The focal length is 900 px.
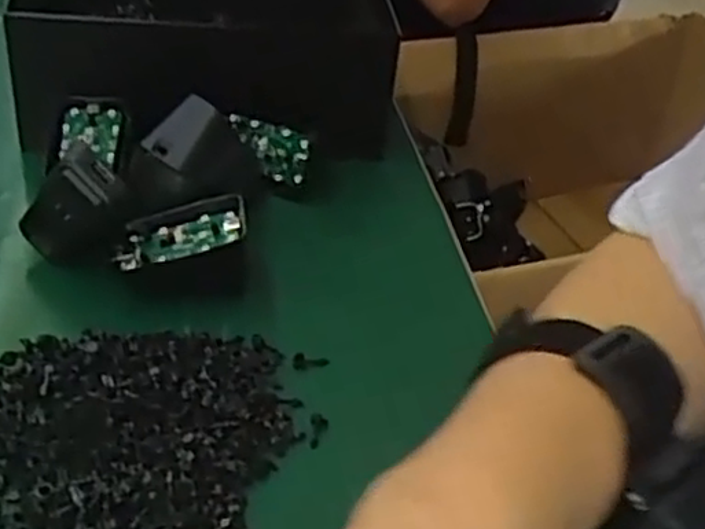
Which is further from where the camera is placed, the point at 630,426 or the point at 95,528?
the point at 95,528

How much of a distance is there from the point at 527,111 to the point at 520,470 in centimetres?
85.2

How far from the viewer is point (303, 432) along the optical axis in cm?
38.4

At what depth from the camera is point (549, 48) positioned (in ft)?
3.382

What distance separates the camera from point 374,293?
52.2cm

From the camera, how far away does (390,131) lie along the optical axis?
0.592 metres

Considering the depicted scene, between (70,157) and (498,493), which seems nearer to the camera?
(498,493)

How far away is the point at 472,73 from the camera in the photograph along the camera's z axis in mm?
1008

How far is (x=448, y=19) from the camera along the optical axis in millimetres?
961

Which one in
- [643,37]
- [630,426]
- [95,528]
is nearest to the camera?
[630,426]

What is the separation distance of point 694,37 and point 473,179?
310 mm

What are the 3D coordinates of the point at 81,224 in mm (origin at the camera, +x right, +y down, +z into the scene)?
(-132, -19, 438)

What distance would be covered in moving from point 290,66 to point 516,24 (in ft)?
1.827

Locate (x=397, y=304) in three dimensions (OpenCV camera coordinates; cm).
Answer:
(2.7, 2.3, 52.6)

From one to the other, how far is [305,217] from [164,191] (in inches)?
3.94

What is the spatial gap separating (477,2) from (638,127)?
306mm

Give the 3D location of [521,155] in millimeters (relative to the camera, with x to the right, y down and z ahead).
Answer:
(204, -131, 1086)

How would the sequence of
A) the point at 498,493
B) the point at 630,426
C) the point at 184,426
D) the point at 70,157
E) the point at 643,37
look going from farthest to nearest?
the point at 643,37, the point at 70,157, the point at 184,426, the point at 630,426, the point at 498,493

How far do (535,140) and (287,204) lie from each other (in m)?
0.619

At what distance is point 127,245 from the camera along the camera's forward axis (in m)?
0.444

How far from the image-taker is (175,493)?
341mm

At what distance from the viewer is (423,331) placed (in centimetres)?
52.1
